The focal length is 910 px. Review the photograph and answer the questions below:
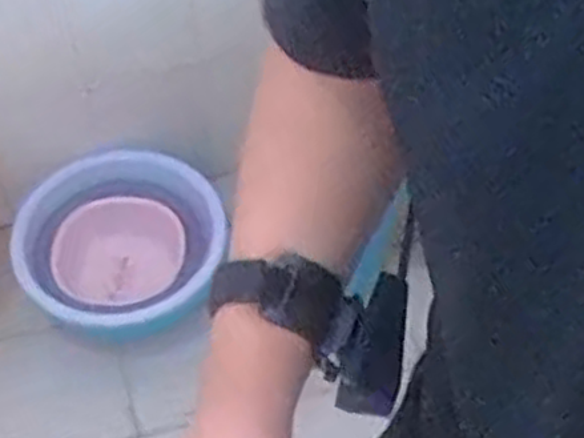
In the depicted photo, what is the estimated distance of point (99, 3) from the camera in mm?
1426

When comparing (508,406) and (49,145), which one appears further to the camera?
(49,145)

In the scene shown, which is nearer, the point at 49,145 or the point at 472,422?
the point at 472,422

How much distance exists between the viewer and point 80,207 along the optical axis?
1552mm

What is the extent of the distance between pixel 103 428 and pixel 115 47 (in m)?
0.622

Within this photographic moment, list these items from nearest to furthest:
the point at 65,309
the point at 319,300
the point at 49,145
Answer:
the point at 319,300 < the point at 65,309 < the point at 49,145

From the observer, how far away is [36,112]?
1.605 metres

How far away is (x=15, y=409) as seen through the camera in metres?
1.461

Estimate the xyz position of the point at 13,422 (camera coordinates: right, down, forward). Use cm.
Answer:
(-45.1, 33.0, 144.8)

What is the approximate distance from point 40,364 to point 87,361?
0.256 ft

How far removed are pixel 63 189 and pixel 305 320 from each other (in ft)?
3.873

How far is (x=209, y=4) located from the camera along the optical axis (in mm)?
1541

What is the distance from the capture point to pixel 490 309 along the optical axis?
0.474 metres

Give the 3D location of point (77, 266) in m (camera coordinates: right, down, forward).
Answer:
(-0.361, 0.081, 1.515)

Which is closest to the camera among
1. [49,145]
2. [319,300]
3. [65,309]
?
[319,300]

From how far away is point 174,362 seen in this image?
152.3cm

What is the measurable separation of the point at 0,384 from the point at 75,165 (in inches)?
15.32

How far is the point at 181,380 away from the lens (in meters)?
1.486

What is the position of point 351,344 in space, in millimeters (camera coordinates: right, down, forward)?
(30, 63, 461)

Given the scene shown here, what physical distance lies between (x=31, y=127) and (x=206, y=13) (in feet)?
1.229

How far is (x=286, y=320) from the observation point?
43.7 cm

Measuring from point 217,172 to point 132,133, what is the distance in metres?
0.180
